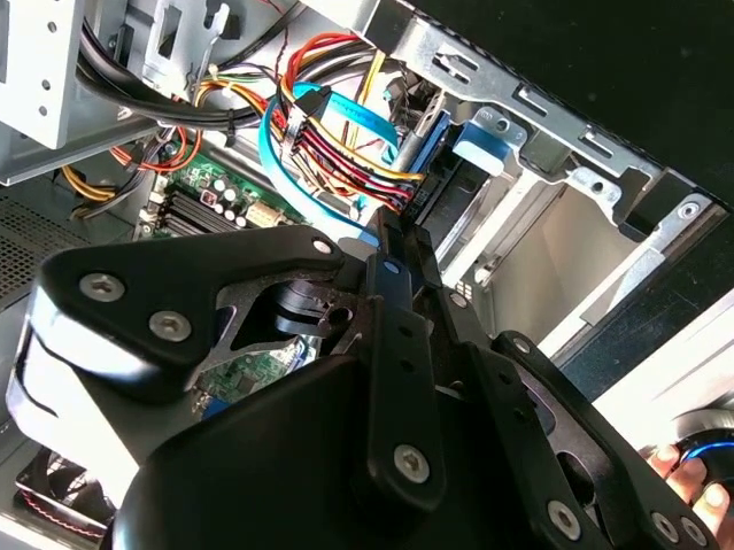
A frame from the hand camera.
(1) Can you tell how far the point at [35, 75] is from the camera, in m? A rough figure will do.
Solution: 0.16 m
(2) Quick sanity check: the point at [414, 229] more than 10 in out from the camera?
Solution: no
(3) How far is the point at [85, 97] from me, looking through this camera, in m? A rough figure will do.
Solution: 0.22 m
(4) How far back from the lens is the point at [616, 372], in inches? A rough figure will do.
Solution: 6 in
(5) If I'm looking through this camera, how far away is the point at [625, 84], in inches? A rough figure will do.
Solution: 4 in
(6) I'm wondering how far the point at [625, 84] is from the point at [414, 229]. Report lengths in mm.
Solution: 72 mm
